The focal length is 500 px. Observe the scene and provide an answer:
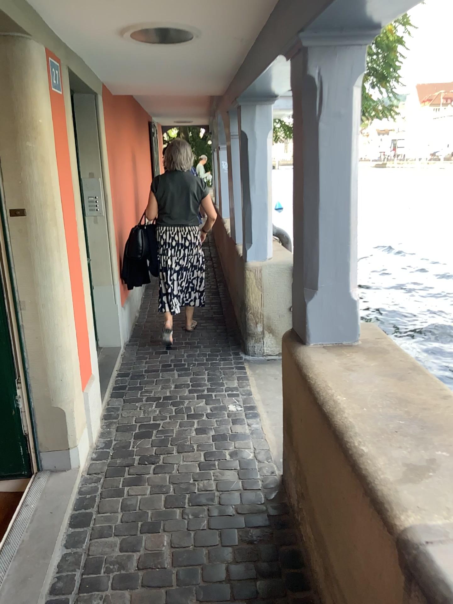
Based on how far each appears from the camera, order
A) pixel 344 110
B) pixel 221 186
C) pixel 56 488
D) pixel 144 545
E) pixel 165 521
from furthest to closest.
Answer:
1. pixel 221 186
2. pixel 56 488
3. pixel 165 521
4. pixel 144 545
5. pixel 344 110

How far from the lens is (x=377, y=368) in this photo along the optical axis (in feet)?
5.71

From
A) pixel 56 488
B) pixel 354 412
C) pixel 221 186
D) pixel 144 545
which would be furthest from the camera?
pixel 221 186

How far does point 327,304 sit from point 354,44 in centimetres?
93

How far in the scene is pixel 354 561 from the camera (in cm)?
125

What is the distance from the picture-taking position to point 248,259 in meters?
3.93

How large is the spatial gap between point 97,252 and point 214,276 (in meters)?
1.14

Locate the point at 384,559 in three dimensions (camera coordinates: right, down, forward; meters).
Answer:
(0.33, 0.55, 1.04)

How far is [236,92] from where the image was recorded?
3.53 m

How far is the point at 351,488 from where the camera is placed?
126cm

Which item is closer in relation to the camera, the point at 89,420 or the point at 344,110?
the point at 344,110

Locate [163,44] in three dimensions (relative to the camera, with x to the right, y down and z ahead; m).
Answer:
(-0.31, -1.25, 2.47)

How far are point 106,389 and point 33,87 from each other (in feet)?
6.47

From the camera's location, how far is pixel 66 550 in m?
1.95

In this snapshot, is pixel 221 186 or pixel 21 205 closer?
pixel 21 205

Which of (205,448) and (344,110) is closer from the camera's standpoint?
(344,110)

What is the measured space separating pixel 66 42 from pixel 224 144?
2.25 meters

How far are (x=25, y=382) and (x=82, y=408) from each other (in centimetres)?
35

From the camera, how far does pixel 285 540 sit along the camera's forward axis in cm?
197

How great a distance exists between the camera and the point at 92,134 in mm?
3498

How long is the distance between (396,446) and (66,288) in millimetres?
1609

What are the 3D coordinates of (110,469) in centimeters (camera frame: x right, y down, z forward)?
(-57, 87, 247)

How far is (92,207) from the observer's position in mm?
3615
